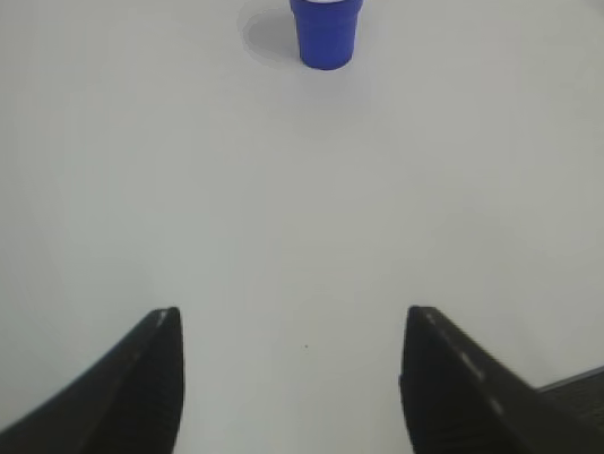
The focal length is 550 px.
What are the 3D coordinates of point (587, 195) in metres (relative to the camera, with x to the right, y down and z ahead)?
(0.208, -0.023, 0.416)

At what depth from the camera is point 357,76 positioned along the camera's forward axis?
1.626ft

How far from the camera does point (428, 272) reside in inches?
15.22

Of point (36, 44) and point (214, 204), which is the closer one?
point (214, 204)

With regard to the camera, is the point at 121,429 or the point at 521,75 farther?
the point at 521,75

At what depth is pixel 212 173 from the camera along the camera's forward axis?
1.448 ft

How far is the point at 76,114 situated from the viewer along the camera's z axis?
0.483 metres

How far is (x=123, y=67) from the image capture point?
1.689 feet

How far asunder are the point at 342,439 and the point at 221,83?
31.9cm

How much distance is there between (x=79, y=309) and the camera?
1.248 feet

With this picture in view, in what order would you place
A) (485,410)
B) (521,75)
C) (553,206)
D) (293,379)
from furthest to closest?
(521,75)
(553,206)
(293,379)
(485,410)

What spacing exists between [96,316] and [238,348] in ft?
0.330

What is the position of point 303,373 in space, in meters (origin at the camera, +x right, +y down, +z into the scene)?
(0.001, 0.091, 0.352)

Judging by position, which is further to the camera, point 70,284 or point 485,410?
point 70,284

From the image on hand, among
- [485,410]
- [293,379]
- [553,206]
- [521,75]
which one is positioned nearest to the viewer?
[485,410]

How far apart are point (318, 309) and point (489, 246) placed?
0.128m

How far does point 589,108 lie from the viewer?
462 millimetres

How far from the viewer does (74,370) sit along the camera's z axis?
1.171ft

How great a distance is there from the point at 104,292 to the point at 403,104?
283 millimetres

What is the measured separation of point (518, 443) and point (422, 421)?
3.4 cm

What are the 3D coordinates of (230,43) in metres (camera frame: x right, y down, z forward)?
(-0.069, -0.177, 0.527)

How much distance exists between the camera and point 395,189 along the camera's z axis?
0.426 meters

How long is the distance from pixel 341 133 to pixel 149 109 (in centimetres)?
17.0
